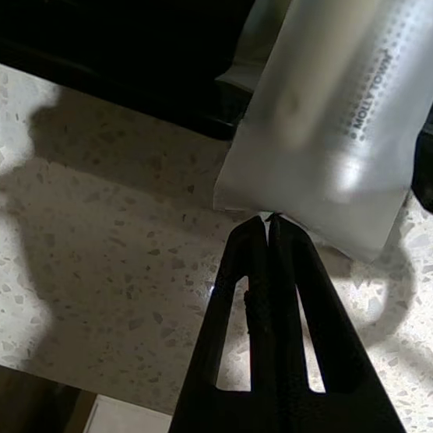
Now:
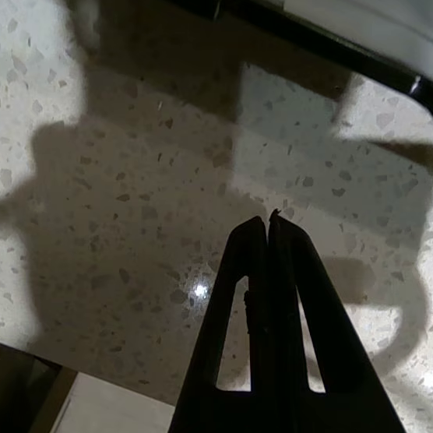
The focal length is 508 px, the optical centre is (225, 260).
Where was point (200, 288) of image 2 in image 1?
hidden
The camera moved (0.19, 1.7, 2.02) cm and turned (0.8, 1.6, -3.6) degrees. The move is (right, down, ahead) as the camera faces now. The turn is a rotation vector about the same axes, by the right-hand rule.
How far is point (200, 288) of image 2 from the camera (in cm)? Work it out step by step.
In image 1: hidden, so can't triangulate
Depth ≈ 16.8 cm
